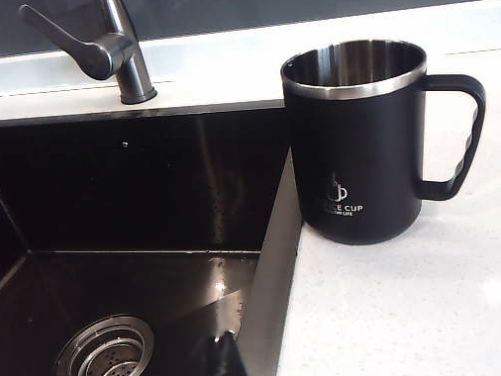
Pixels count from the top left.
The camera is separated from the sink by 58.2 centimeters.
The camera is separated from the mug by 25.3 centimeters.
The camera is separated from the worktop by 23.7 centimeters.
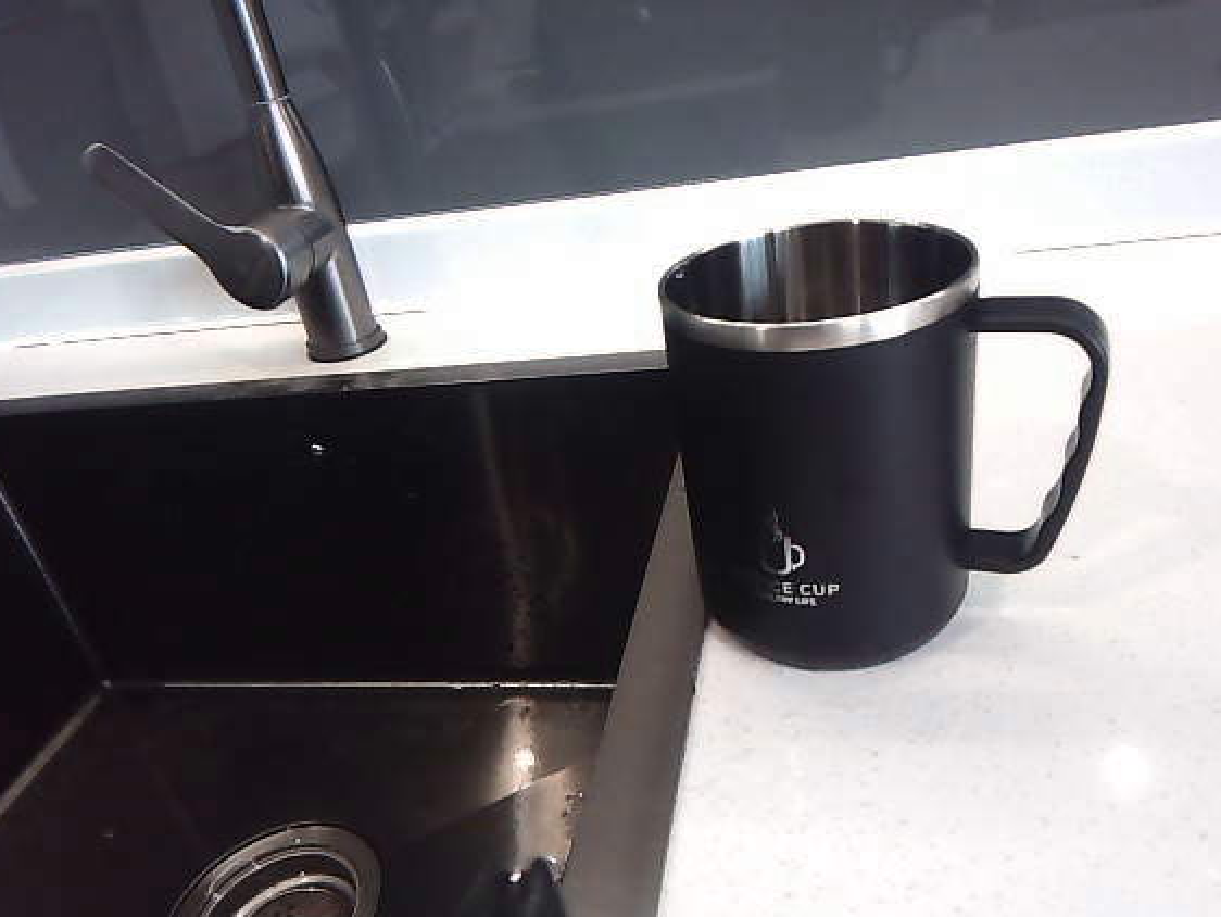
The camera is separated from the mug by 25.5 centimeters.
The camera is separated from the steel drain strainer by 45.2 centimeters.
